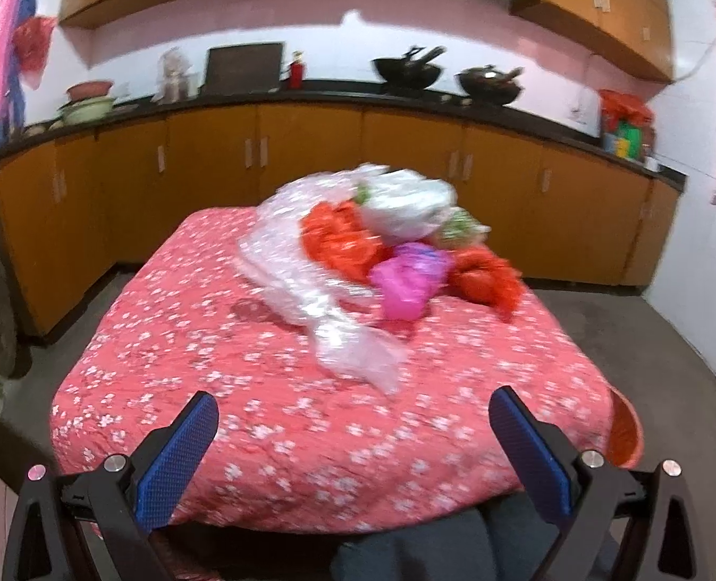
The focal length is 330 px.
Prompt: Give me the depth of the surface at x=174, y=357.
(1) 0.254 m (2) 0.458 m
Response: (1) 0.254 m

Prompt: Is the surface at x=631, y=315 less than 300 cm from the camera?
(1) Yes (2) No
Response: (1) Yes

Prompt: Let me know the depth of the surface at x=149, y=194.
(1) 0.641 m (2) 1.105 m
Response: (2) 1.105 m

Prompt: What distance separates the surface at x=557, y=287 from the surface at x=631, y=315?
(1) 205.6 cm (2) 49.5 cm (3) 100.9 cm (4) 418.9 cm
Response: (2) 49.5 cm

